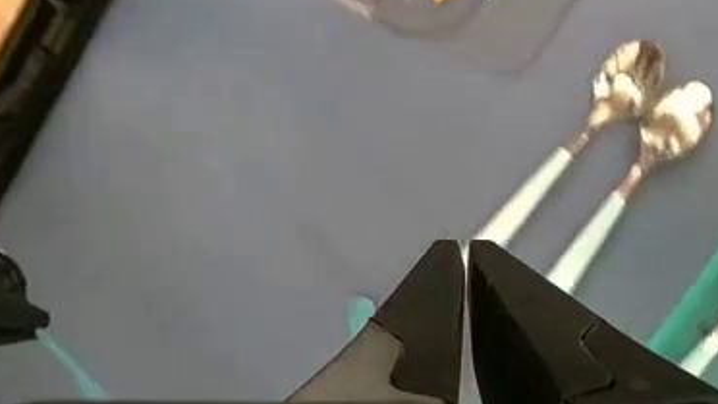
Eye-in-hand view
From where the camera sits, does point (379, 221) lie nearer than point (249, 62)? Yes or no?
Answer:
Yes.
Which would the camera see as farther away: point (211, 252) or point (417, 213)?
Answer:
point (211, 252)
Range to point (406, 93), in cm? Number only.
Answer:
37.6
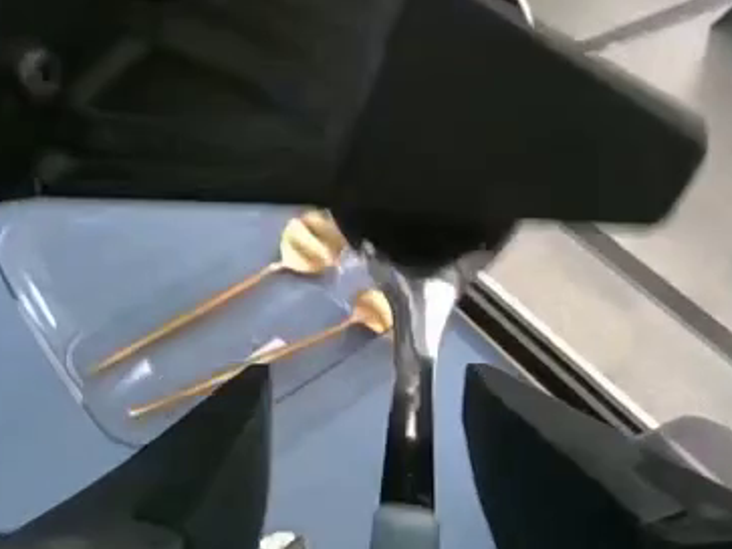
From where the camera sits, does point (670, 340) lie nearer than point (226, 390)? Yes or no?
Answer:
No.
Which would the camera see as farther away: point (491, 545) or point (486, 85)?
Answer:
point (491, 545)
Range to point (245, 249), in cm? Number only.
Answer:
49.0
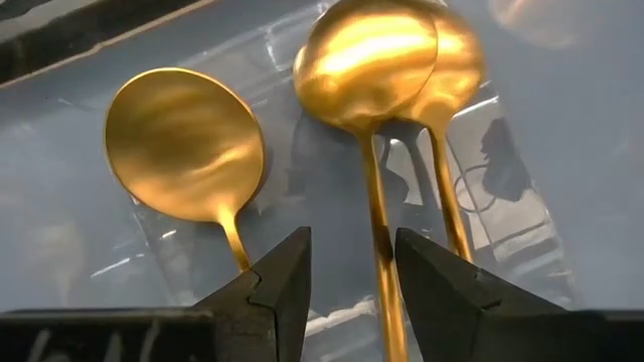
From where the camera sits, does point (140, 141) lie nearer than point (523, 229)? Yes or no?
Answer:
Yes.
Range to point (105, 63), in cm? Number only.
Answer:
12.1
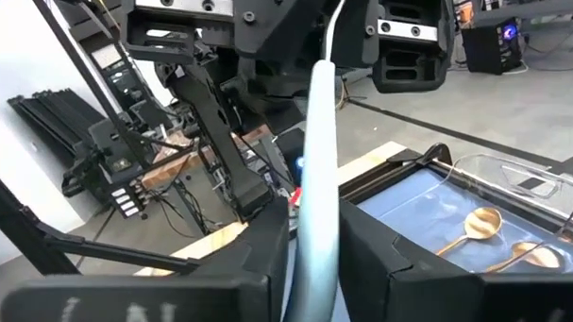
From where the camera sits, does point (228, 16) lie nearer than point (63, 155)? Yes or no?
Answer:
Yes.
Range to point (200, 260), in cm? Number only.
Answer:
63.5
